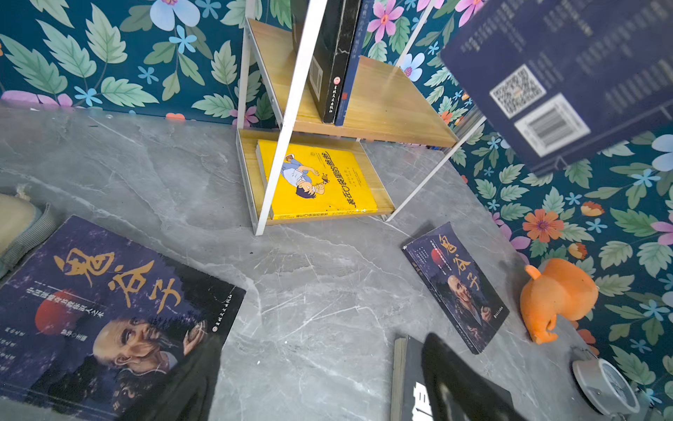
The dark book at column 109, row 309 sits 0.275 m from the gripper's fingertips.
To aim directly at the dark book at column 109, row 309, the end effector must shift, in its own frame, down.
